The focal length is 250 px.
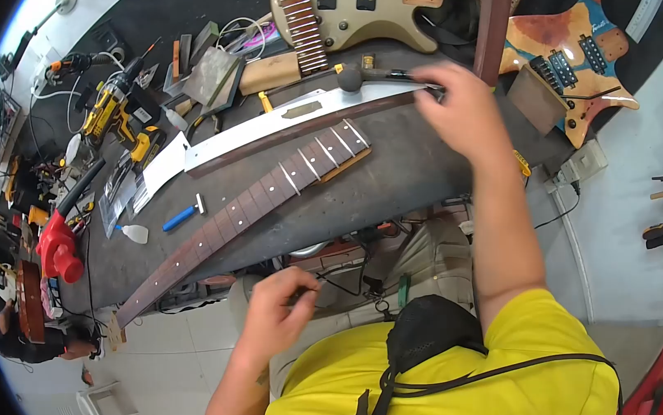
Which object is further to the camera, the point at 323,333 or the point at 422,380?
the point at 323,333

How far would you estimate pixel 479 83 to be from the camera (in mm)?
225

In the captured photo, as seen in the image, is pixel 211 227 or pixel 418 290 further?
pixel 418 290

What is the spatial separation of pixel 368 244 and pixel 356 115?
0.39 m

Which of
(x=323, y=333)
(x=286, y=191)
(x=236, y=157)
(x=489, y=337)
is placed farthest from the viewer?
(x=323, y=333)

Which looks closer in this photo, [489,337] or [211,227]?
[489,337]

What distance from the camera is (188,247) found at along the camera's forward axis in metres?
0.38

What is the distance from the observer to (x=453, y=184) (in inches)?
14.90

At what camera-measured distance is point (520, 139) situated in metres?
0.38

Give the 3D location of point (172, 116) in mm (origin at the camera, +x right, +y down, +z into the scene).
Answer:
(-356, -196, 451)

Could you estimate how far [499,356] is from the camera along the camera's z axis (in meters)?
0.18

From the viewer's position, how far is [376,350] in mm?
329

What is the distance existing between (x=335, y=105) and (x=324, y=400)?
44.2 centimetres

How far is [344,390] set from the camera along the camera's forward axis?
9.95 inches

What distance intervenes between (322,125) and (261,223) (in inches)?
7.61

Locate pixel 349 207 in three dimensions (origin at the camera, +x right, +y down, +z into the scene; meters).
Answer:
(0.027, 0.000, 0.384)

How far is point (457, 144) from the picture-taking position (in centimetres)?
25.0

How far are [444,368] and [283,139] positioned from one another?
0.42m

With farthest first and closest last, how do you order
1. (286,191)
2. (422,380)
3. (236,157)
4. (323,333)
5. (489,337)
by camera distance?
(323,333) → (236,157) → (286,191) → (489,337) → (422,380)

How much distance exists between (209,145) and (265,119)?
0.391ft

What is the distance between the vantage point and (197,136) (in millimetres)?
468

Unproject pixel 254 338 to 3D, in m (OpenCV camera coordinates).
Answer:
(-0.100, 0.163, 0.279)

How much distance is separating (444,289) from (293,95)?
1.680 ft
